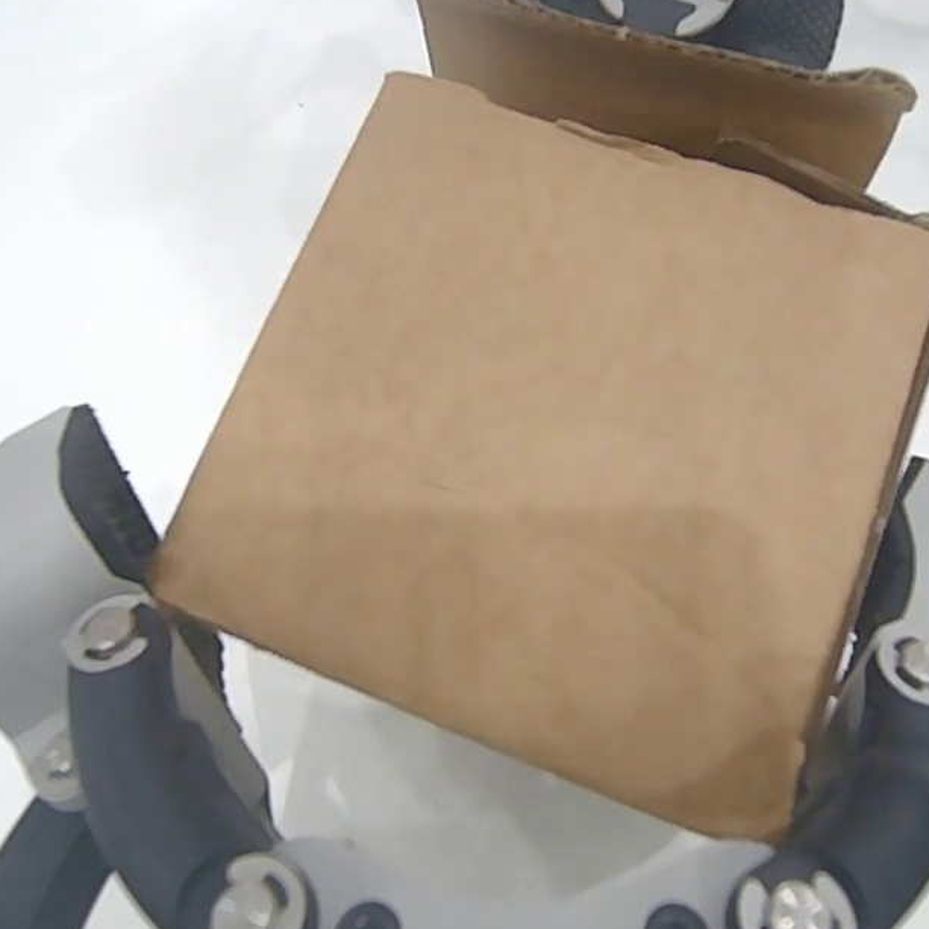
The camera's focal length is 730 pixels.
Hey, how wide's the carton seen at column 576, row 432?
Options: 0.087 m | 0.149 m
0.087 m
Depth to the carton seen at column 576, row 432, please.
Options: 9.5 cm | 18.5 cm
9.5 cm
